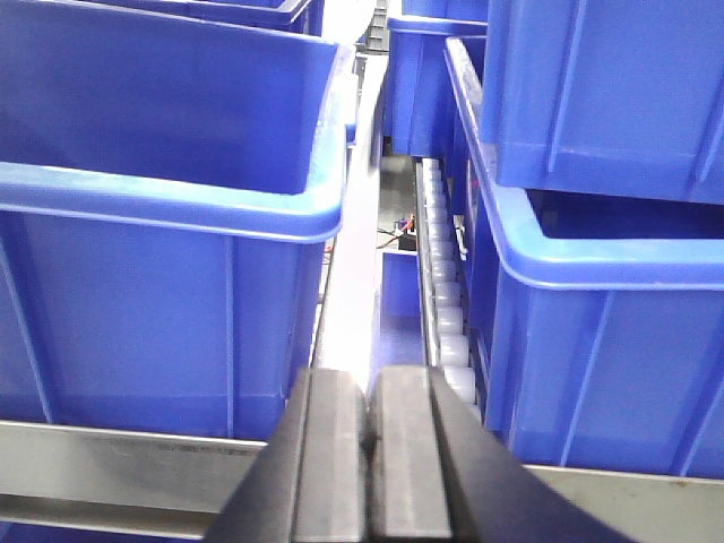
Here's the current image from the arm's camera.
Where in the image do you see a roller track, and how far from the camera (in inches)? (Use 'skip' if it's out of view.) [444, 294], 20.7 inches
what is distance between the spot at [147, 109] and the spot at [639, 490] 20.4 inches.
